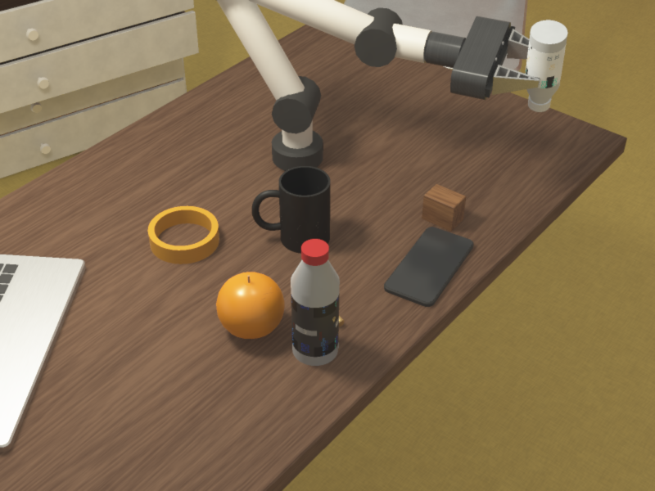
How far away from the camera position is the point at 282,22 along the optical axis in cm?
326.9

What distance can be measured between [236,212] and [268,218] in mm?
47

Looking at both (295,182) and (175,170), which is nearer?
(295,182)

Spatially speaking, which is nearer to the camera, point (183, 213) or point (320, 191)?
point (320, 191)

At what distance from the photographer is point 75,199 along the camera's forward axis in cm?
138.1

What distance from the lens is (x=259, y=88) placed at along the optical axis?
5.282 feet

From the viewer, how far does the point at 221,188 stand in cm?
140.2

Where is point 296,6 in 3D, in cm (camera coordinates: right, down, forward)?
(-4.1, -31.7, 129.3)

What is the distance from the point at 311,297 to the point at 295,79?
1.349 feet

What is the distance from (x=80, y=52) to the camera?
7.826ft

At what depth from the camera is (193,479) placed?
1019 millimetres

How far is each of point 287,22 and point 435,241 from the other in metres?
2.121

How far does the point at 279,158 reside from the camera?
1.421 metres

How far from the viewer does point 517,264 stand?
92.25 inches

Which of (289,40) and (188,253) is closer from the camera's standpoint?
(188,253)

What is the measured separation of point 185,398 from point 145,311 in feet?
0.506

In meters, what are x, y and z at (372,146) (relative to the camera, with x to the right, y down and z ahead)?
(0.069, -0.151, 1.486)
